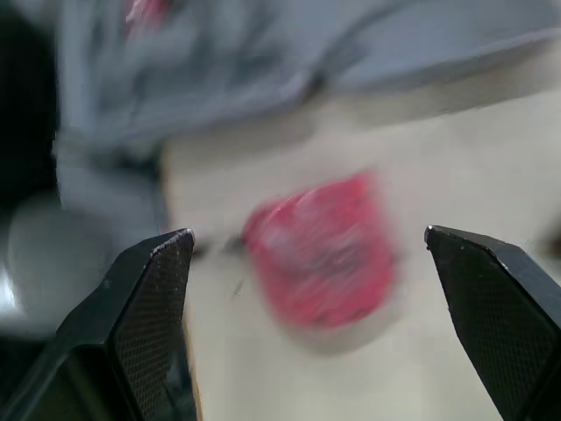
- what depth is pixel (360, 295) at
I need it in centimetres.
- about 13 centimetres
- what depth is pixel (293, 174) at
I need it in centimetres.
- about 16 centimetres
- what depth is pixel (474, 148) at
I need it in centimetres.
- about 16 centimetres
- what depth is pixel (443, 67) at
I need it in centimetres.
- about 16 centimetres
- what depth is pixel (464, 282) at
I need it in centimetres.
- about 8 centimetres
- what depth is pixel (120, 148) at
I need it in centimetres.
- about 16 centimetres
